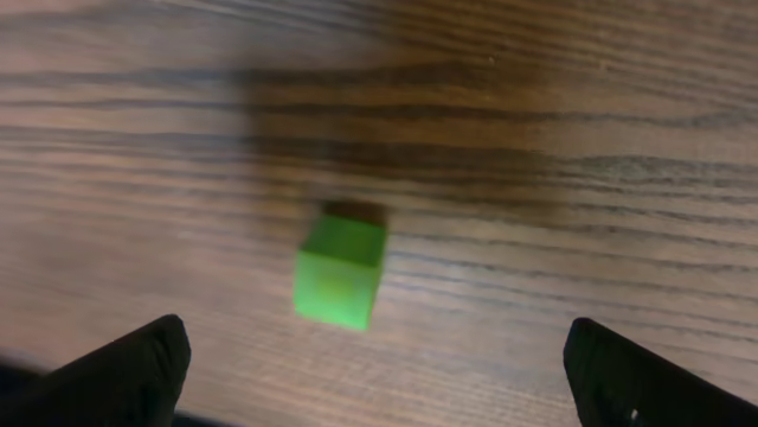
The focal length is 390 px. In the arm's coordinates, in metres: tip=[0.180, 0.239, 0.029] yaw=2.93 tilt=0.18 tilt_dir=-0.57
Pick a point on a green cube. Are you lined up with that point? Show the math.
Green cube: at (340, 255)
Going straight down, the gripper lands at: (401, 249)
Error right in the picture ≈ -0.015 m
Error up in the picture ≈ 0.009 m
Picture right, in the arm's axes = (cos(yaw), sin(yaw)) = (cos(2.93), sin(2.93)) = (-0.978, 0.210)
Picture up, in the arm's axes = (-sin(yaw), cos(yaw)) = (-0.210, -0.978)
Move = error right · picture right + error up · picture up = -0.015 · (-0.978, 0.210) + 0.009 · (-0.210, -0.978) = (0.013, -0.012) m
New position = tip + move = (0.180, 0.239) + (0.013, -0.012) = (0.193, 0.227) m
Length of the move = √(0.013² + (-0.012)²) = 0.018 m
Lined up (within 0.02 m)? 0.018 < 0.02, so yes
